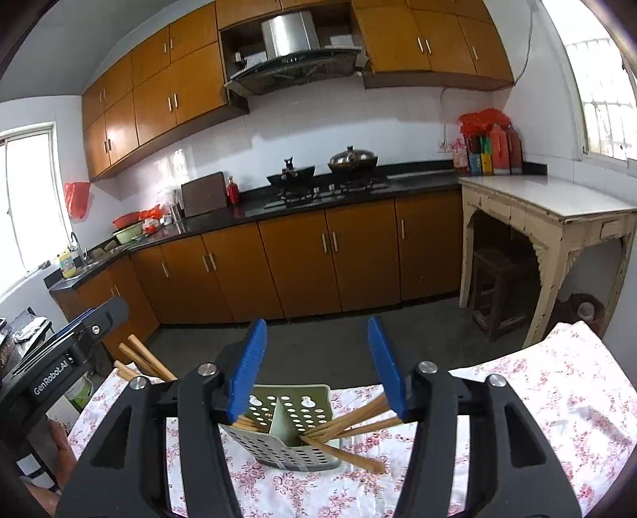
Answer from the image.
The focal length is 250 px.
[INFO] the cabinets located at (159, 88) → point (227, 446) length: 201 centimetres
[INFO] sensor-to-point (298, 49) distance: 111 centimetres
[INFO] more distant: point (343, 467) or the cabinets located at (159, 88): the cabinets located at (159, 88)
